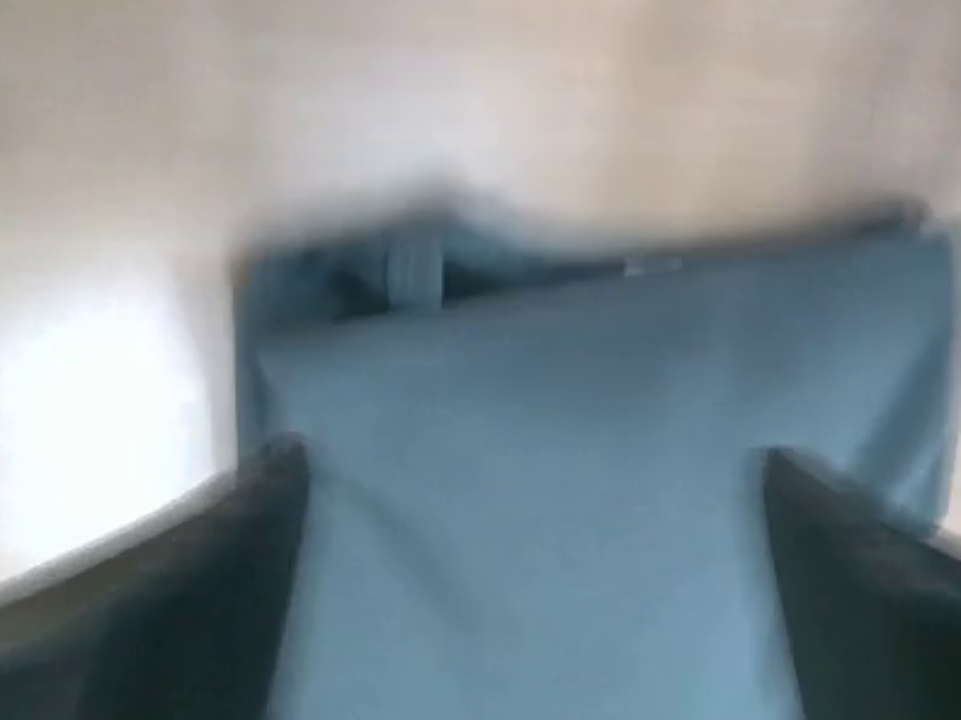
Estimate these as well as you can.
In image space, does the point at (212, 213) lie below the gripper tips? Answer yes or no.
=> no
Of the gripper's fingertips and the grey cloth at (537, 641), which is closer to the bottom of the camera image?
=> the grey cloth at (537, 641)
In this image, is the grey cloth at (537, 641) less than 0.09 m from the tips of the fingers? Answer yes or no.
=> no
